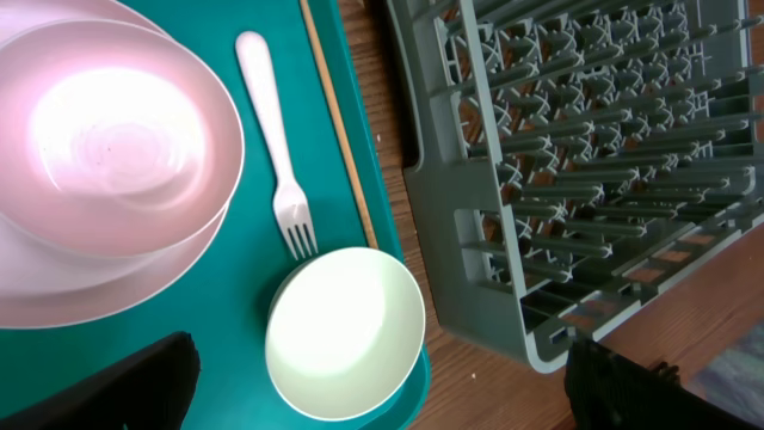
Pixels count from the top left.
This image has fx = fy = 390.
* **the fork forward distance from tips along the gripper's axis (inches):** 8.2
* **required lateral move for the large grey plastic dishwasher rack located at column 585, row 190:** right
* **forward reach from the fingertips to the large grey plastic dishwasher rack (inches):** 8.7
* **TCP delta to the wooden stick (inches; use signs: + is right and up and forward):** [-1.6, 1.3, 9.2]
